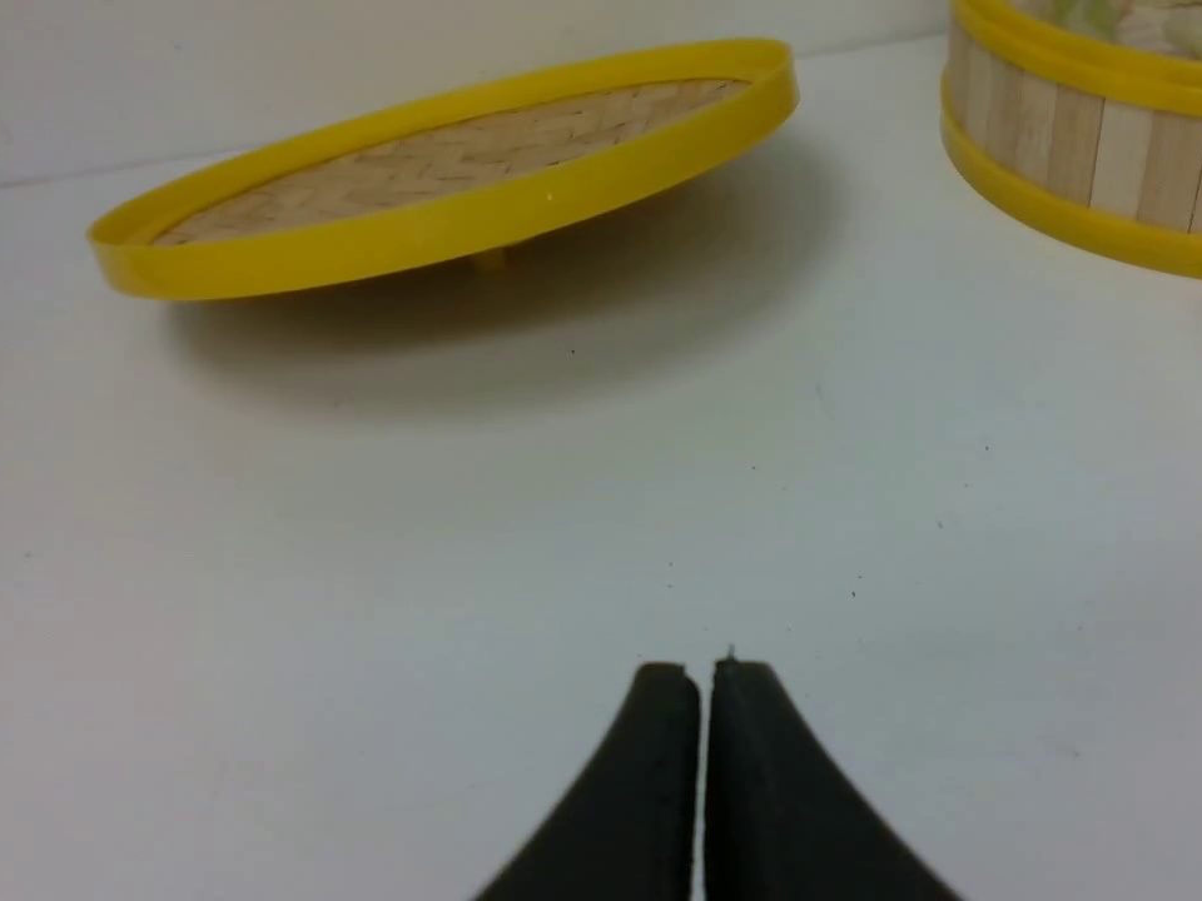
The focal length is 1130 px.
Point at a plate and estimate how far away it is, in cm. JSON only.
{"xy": [438, 202], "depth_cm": 30.4}
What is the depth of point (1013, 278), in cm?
40.3
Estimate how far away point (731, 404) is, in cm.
36.3
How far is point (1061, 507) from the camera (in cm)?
31.8
